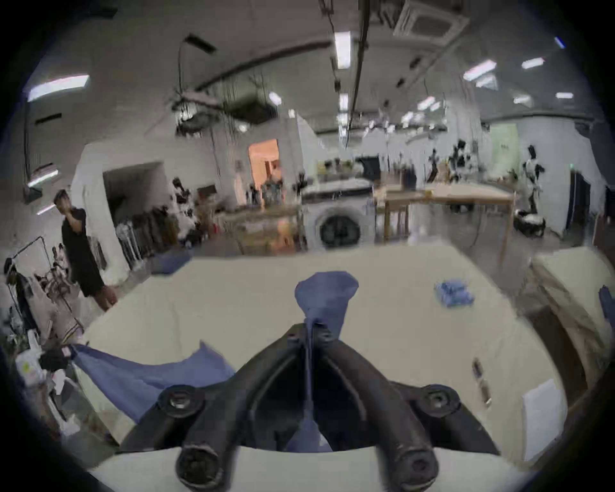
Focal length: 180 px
Query: In this photo, does the spot at pixel (197,278) lie less than 5 feet from the point the shot was taken from? (yes/no)
Result: yes
Query: What's the distance to the spot at pixel (172,212) from the camera position?
Result: roughly 10.8 feet
Query: Please report how much more distance separates the camera from the spot at pixel (198,166) than from the spot at pixel (184,192).
Result: roughly 5.5 feet
Query: For this image, determine the depth of the spot at pixel (281,196).
Result: roughly 5.8 feet
Query: which one closer to camera, the spot at pixel (437,264) or the spot at pixel (459,237)?
Result: the spot at pixel (437,264)
Query: How much is the distance from the spot at pixel (172,212) to the spot at pixel (198,166)?
Result: roughly 8.4 feet
Query: How distant is the spot at pixel (197,278) from the spot at pixel (437,264)?
Result: roughly 4.2 feet
